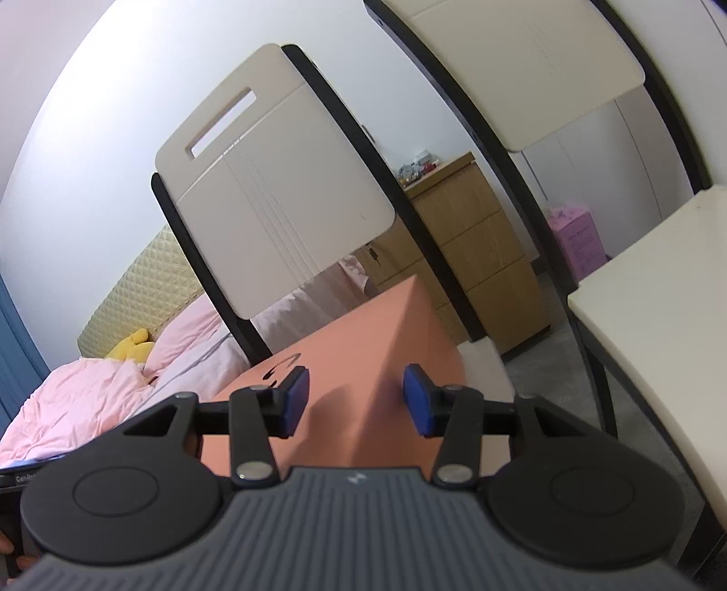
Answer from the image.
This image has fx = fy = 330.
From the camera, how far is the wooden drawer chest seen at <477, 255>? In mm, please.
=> 825 mm
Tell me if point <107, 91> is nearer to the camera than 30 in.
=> no
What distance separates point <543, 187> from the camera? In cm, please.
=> 109.7 cm
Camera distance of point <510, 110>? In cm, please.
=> 33.3 cm
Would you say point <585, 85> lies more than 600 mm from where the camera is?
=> no
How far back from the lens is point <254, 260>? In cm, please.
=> 47.4 cm
